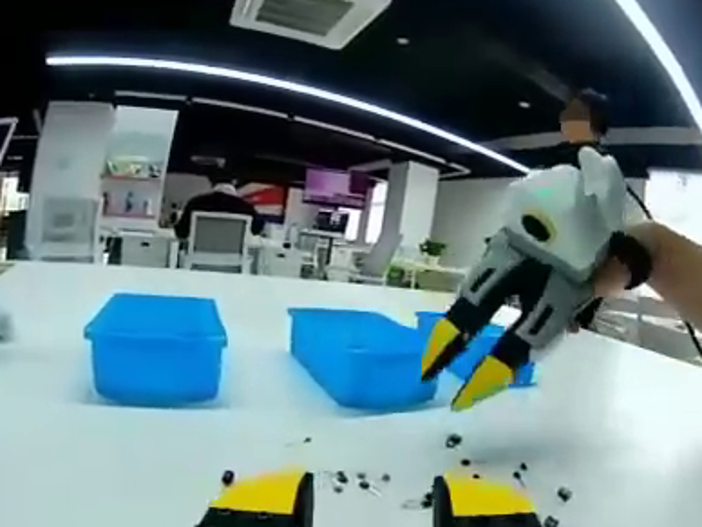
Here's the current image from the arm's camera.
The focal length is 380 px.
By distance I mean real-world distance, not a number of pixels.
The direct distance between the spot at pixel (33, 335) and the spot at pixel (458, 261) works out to 5.26 m.
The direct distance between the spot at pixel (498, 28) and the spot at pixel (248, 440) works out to 2.96 m.
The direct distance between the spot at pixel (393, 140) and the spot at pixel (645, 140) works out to 3.24 m.
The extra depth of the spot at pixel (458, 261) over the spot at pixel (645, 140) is 2.19 m.
